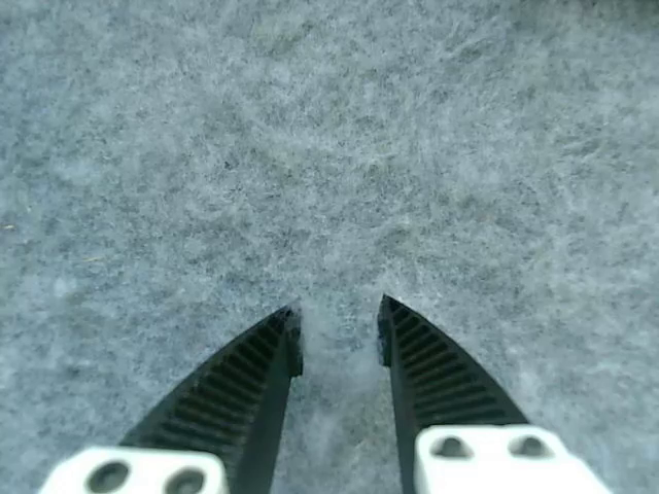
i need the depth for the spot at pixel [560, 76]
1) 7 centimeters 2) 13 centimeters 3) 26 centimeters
2) 13 centimeters

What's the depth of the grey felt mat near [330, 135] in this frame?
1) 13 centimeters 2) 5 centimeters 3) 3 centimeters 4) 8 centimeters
1) 13 centimeters

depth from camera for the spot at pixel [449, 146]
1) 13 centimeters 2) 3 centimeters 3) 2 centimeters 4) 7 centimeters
1) 13 centimeters

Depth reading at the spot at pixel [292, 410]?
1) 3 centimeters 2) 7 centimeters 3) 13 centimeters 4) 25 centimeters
3) 13 centimeters

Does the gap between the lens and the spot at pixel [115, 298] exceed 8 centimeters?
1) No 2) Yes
2) Yes

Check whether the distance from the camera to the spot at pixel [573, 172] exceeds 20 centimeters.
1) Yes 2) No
2) No

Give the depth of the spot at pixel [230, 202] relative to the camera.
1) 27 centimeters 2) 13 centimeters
2) 13 centimeters

